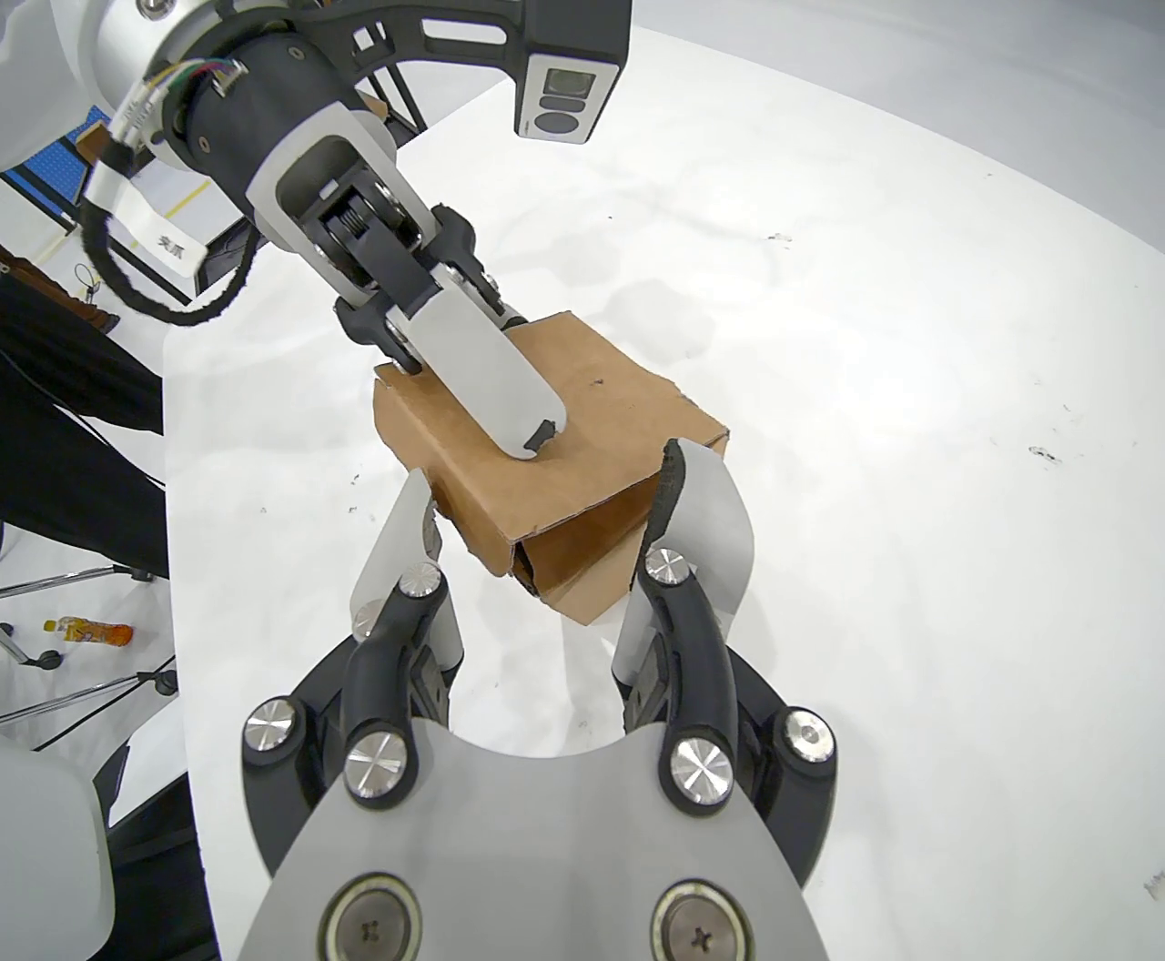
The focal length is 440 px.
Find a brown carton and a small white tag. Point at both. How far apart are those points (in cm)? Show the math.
Brown carton: pixel (584, 555), depth ≈ 13.5 cm
Small white tag: pixel (171, 245), depth ≈ 11.1 cm
Difference in the image plane ≈ 13.8 cm
Depth difference = 13.5 - 11.1 = 2.4 cm
Total distance = √(difference in the image plane² + depth difference²) = √(13.8² + 2.4²) = 14.0 cm
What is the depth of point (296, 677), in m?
0.24
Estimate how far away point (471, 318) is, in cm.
11.5
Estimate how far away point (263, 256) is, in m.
0.44
